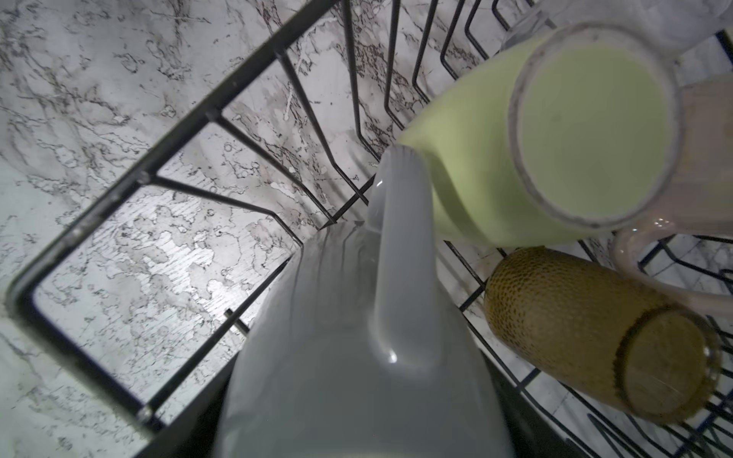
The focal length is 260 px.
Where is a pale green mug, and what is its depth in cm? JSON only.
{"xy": [546, 142], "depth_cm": 7.5}
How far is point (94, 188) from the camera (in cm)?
18.0
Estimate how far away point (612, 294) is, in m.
0.12
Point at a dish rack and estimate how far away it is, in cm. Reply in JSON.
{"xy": [133, 180], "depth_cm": 7.2}
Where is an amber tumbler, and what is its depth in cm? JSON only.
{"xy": [601, 331], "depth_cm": 11.5}
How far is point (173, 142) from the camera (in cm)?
7.3
